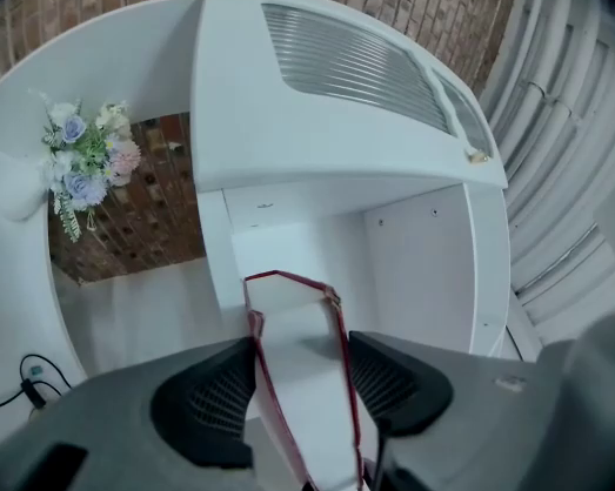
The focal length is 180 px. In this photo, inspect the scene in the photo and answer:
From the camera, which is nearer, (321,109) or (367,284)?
(321,109)

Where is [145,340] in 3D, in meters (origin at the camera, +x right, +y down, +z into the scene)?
(-0.691, 0.405, 0.528)

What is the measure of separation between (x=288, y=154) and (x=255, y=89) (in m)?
0.050

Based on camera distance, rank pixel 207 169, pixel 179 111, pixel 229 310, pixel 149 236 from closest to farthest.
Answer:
1. pixel 207 169
2. pixel 229 310
3. pixel 179 111
4. pixel 149 236

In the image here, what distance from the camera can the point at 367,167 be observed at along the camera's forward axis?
0.378 ft

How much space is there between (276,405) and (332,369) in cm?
4.0

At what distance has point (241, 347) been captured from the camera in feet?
0.239

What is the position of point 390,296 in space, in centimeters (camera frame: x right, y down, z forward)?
(19.8, 11.9, 39.0)

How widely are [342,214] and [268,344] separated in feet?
1.194

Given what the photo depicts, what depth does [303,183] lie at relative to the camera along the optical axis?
0.121 meters

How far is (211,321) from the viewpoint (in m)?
0.643

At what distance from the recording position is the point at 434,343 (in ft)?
0.945

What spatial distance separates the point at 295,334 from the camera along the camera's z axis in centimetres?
8.7

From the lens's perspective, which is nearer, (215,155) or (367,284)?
(215,155)

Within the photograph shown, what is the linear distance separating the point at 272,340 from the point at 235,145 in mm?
104

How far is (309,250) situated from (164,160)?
0.509 m

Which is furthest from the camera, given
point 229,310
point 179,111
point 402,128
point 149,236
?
point 149,236

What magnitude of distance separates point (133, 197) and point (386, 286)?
32.01 inches

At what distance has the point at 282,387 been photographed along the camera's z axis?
83mm

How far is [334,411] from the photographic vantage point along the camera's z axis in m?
0.088

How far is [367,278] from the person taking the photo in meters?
0.430

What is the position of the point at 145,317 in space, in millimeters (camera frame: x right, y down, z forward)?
(-724, 323, 578)

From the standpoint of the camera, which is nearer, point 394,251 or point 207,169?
point 207,169
